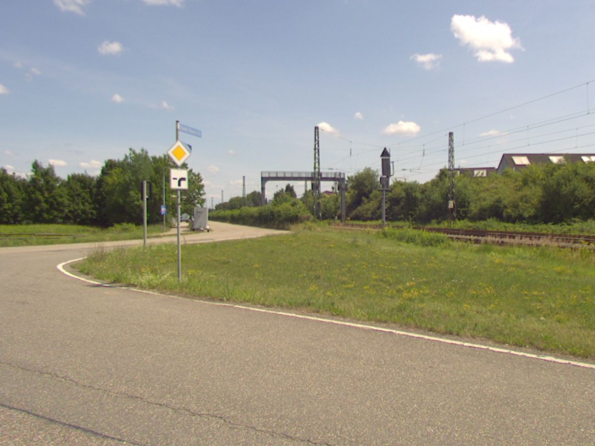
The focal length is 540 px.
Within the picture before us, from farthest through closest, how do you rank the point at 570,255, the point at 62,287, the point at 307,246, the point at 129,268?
the point at 307,246 → the point at 570,255 → the point at 129,268 → the point at 62,287

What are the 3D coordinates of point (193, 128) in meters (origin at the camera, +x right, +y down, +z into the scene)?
(-2.25, -2.02, 11.90)

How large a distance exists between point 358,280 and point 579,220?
130 ft

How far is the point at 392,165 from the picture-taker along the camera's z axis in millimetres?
38796

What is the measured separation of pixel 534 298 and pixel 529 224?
42.8 metres

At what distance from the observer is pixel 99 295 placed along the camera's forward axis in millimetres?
9808

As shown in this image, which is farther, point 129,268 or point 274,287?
point 129,268

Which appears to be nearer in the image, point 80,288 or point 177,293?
point 177,293

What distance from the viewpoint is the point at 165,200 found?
216ft

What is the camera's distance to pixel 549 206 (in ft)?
159

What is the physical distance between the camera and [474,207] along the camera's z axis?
65.0 meters

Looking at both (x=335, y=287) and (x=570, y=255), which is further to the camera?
(x=570, y=255)

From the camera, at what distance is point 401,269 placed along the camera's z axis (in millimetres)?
15576

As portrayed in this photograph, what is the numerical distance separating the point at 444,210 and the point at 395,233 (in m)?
36.1

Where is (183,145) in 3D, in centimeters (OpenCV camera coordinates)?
(-243, -162, 1168)

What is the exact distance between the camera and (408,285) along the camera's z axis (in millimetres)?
11288

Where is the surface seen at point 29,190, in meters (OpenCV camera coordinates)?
(-39.52, -4.76, 82.48)

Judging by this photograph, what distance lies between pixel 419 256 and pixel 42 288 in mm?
14811

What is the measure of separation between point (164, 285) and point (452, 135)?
5384 cm

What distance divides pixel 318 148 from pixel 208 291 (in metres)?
47.7

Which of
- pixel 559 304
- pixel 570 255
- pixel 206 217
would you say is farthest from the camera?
pixel 206 217

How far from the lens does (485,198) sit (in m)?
65.0

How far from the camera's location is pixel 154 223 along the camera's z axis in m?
67.0
